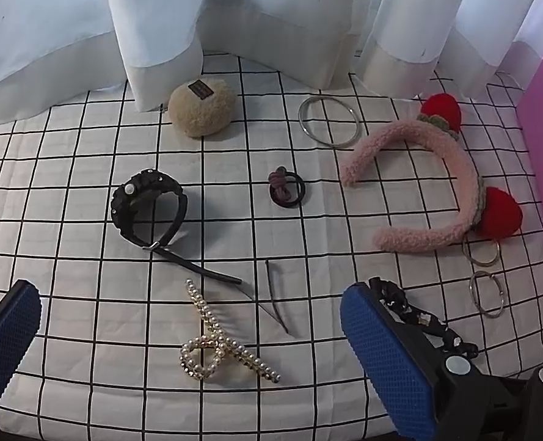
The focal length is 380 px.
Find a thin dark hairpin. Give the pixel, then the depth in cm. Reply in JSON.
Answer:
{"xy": [272, 297], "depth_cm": 32.1}

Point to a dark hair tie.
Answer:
[286,187]

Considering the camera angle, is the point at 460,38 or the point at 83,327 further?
the point at 460,38

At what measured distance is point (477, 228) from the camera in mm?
360

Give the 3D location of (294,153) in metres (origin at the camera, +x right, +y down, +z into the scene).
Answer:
(0.025, -0.068, 0.383)

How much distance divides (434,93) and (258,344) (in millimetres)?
378

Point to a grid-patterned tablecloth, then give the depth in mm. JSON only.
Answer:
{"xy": [21, 198], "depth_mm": 326}

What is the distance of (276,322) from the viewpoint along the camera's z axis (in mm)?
313

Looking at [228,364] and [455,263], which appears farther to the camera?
[455,263]

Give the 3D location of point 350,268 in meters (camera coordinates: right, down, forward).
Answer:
(0.073, 0.044, 0.340)

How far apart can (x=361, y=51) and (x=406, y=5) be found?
0.113 meters

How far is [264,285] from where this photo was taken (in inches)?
12.79

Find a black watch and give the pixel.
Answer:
(149,207)

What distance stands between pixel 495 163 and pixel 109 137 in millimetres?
465

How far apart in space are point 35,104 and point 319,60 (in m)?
0.336

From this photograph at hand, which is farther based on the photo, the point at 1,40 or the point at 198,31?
the point at 198,31

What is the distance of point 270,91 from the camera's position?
0.414m

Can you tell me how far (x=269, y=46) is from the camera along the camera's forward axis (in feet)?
1.353

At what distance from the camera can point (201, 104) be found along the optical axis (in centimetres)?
35.1

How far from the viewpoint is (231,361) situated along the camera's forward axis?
295mm

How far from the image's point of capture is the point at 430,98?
41.0cm
